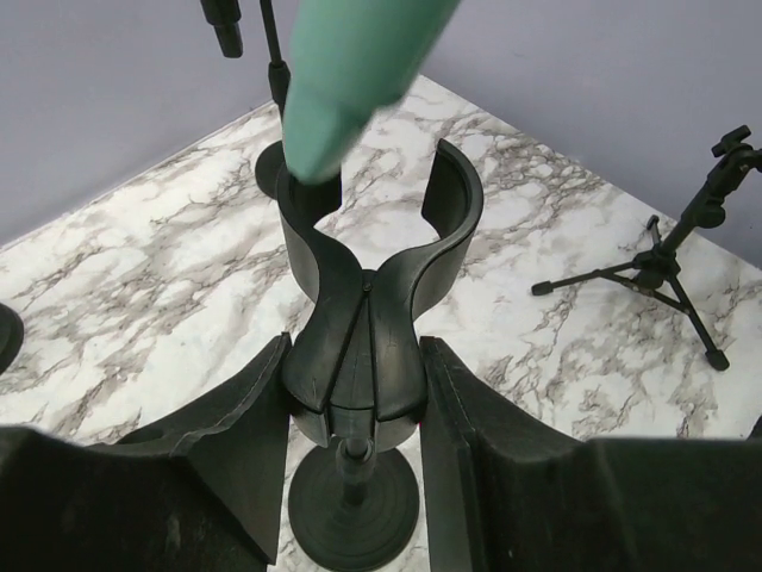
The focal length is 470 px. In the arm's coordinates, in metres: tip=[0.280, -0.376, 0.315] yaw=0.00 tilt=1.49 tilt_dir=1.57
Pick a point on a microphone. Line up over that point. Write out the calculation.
Microphone: at (226, 29)
Spot straight below the gripper: (364, 350)
Error right in the picture ≈ -0.134 m
Error up in the picture ≈ 0.364 m
Picture right, in the arm's axes = (cos(yaw), sin(yaw)) = (cos(0.00), sin(0.00)) = (1.000, 0.000)
Picture up, in the arm's axes = (-sin(yaw), cos(yaw)) = (0.000, 1.000)
Move = error right × picture right + error up × picture up = -0.134 × (1.000, 0.000) + 0.364 × (0.000, 1.000) = (-0.134, 0.364) m
Target = tip + move = (0.280, -0.376) + (-0.134, 0.364) = (0.146, -0.012) m
Length of the move = √((-0.134)² + 0.364²) = 0.388 m
Lined up to begin with (within 0.02 m)? 0.388 ≥ 0.02, so no
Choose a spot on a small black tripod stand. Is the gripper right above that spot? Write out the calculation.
Small black tripod stand: at (657, 267)
Spot straight below the gripper: (364, 350)
Error right in the picture ≈ 0.281 m
Error up in the picture ≈ 0.212 m
Picture right, in the arm's axes = (cos(yaw), sin(yaw)) = (cos(0.00), sin(0.00)) = (1.000, 0.000)
Picture up, in the arm's axes = (-sin(yaw), cos(yaw)) = (0.000, 1.000)
Move = error right × picture right + error up × picture up = 0.281 × (1.000, 0.000) + 0.212 × (0.000, 1.000) = (0.281, 0.212) m
Target = tip + move = (0.280, -0.376) + (0.281, 0.212) = (0.561, -0.164) m
Length of the move = √(0.281² + 0.212²) = 0.352 m
Lined up (within 0.02 m)? 0.352 ≥ 0.02, so no
